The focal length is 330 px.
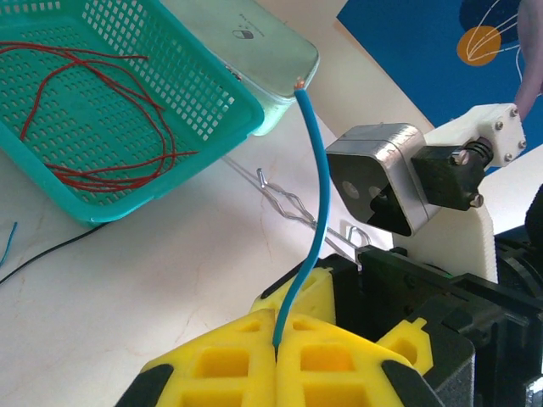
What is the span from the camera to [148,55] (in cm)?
45.2

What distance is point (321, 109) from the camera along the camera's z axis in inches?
29.60

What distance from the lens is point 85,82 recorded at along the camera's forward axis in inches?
16.87

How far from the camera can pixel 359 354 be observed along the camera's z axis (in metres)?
0.067

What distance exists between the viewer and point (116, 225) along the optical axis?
361 mm

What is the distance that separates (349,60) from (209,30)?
31.4cm

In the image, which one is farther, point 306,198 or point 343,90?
point 343,90

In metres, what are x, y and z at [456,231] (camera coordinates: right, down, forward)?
(0.080, 0.013, 0.144)

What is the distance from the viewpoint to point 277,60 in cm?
53.4

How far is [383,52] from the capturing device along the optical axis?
0.626 meters

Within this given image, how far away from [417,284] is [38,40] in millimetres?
520

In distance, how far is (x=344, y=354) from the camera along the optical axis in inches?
2.77

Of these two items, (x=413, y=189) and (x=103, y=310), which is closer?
(x=413, y=189)

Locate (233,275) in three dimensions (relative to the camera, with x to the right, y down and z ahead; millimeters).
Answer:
(-46, 87, 403)

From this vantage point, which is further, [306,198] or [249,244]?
[306,198]

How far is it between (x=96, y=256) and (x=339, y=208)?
0.373 m

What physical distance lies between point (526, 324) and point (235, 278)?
1.054 feet

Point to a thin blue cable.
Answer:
(324, 188)
